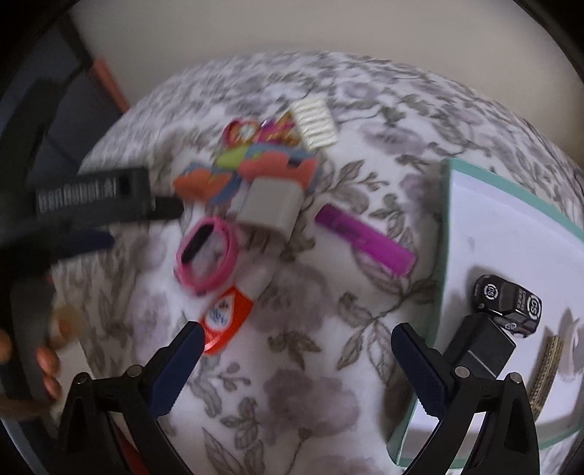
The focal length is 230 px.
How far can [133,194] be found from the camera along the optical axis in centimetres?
7.0

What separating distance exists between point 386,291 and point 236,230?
0.130 meters

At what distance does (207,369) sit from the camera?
146mm

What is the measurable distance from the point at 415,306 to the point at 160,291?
0.214m

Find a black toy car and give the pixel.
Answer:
(511,305)

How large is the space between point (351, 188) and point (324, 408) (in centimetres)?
17.4

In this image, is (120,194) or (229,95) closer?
(120,194)

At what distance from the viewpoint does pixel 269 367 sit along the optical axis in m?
0.142

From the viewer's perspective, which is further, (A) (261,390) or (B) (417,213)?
(B) (417,213)

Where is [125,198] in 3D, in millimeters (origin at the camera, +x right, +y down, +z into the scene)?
(-69, -24, 69)

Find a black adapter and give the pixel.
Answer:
(481, 344)

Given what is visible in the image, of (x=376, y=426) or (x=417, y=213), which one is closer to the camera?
(x=376, y=426)

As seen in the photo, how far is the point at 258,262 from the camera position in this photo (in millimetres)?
173

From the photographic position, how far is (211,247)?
0.611ft

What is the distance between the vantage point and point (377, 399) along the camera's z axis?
12.1 cm

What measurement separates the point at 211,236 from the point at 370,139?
188 mm

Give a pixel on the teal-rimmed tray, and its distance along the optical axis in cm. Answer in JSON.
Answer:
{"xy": [447, 233], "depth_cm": 12.6}

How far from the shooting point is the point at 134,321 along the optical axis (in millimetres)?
171

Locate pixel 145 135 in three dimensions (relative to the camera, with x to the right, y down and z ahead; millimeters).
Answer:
(-300, -243, 321)

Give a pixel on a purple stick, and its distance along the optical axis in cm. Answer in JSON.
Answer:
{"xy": [365, 239], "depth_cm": 15.6}

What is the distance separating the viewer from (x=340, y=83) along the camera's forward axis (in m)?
0.262

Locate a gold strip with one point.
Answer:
[545, 369]
